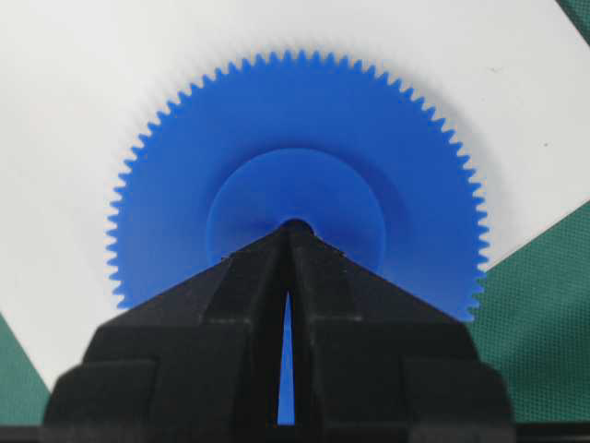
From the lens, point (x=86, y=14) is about 22.7 centimetres away.
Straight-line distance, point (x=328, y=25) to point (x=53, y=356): 15.7 centimetres.
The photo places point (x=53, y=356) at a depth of 21.9 centimetres.
